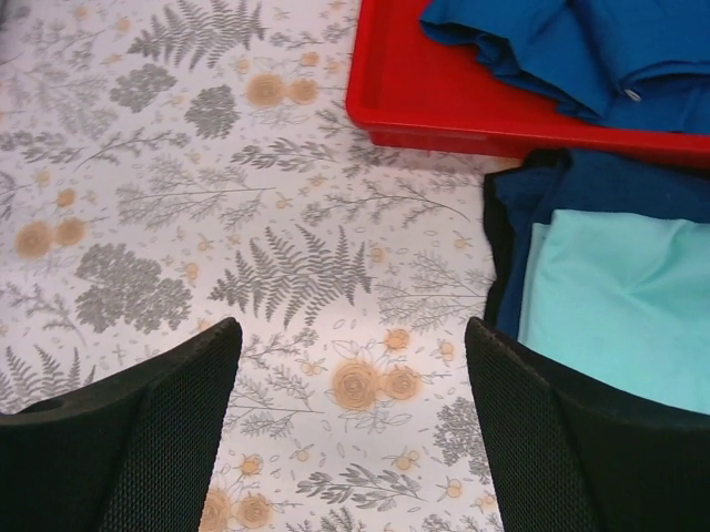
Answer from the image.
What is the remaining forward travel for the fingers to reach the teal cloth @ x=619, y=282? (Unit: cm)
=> about 13.3 centimetres
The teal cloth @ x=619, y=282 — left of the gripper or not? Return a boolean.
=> false
